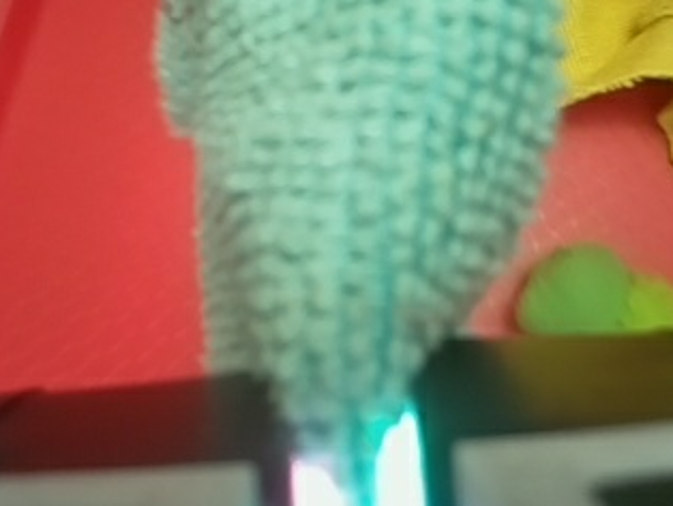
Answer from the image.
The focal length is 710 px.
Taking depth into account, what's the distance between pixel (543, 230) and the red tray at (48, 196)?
Roughly 7.5 in.
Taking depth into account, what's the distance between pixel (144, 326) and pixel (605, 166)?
Roughly 7.0 in.
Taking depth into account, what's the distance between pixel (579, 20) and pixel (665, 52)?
Roughly 1.6 in.
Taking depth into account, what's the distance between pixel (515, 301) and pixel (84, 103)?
Roughly 7.3 in.
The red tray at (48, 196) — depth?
Roughly 10.9 in.
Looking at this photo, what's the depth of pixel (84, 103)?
Roughly 11.1 in.
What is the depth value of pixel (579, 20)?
Roughly 9.9 in.
